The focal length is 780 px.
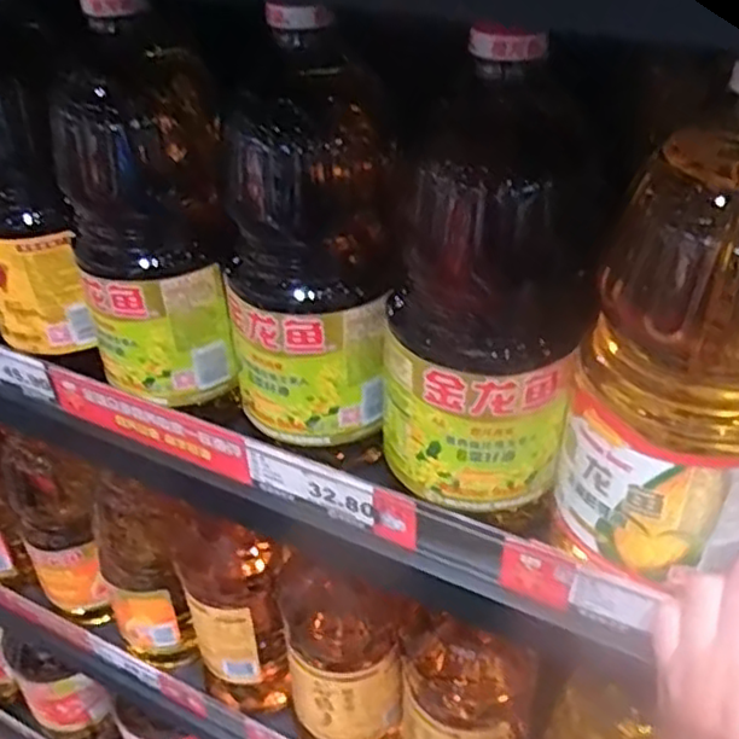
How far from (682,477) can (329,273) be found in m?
0.212

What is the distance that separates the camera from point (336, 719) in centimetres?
65.8

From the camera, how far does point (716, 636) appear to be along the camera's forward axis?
13.39 inches

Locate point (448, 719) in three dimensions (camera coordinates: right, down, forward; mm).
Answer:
(61, 267, 595)

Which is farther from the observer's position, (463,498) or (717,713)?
(463,498)

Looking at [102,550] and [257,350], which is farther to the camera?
[102,550]

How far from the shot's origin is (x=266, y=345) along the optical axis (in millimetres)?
447

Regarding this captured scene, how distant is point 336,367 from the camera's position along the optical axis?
454mm

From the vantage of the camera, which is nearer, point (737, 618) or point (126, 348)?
point (737, 618)

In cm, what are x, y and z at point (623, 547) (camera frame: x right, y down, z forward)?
(12.7, 8.9, 38.8)

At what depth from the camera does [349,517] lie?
475mm

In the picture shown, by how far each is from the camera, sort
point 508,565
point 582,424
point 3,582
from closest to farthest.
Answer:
point 582,424, point 508,565, point 3,582

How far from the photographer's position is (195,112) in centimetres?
42.5

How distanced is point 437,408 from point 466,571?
10.9 centimetres

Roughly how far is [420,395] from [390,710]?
38.4 centimetres

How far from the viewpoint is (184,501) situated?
670 millimetres

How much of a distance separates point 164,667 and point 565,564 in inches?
21.73

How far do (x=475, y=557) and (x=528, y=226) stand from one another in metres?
0.191

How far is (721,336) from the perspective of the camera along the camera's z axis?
31.7 centimetres

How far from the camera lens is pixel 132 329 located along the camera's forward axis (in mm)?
482

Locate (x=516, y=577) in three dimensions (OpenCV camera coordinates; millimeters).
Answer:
(81, 116, 432)

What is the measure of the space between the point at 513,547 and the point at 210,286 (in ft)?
0.774

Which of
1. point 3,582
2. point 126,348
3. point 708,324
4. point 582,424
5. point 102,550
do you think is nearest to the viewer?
point 708,324
